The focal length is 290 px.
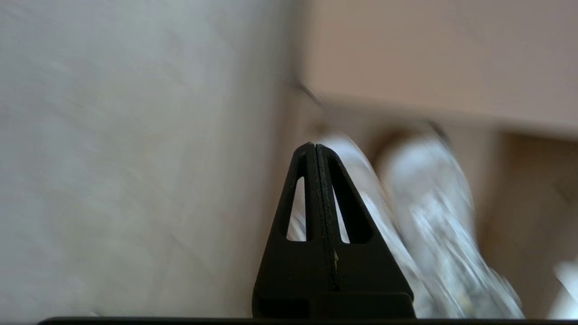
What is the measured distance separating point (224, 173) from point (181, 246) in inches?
4.16

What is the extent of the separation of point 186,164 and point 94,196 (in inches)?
4.17

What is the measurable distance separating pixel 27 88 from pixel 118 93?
0.081m

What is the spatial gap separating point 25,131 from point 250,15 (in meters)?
0.253

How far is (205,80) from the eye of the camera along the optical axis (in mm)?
307

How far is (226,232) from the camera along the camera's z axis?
35.7 cm

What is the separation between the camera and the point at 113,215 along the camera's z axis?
0.331 m

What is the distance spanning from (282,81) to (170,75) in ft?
0.373

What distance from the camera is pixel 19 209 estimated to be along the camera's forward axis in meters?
0.314

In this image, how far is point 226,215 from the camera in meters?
0.351

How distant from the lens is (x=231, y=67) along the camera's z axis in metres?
0.306

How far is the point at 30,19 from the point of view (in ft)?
0.906

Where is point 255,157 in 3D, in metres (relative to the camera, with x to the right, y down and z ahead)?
(-0.036, -0.004, 0.337)

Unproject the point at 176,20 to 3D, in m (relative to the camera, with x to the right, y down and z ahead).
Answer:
(-0.108, -0.137, 0.290)

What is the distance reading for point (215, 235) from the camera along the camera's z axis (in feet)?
1.167

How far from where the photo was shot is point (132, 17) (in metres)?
0.288

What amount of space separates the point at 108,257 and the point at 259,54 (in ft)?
0.949

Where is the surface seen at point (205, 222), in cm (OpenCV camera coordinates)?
(-9.6, 7.3, 35.0)
